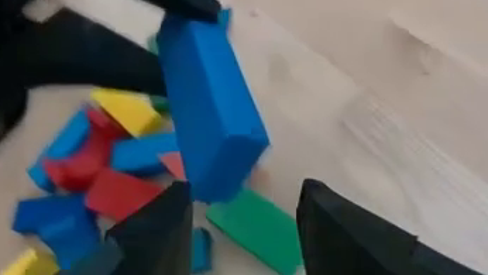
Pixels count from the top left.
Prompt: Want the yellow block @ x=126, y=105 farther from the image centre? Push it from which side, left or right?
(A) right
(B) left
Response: A

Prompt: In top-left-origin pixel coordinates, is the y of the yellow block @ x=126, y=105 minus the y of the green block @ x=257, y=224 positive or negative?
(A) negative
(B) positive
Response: A

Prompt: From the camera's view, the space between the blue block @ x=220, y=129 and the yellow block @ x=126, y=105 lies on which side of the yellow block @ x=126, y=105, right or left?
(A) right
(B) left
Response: A

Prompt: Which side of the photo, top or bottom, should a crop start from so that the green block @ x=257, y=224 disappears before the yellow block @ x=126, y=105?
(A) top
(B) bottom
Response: B

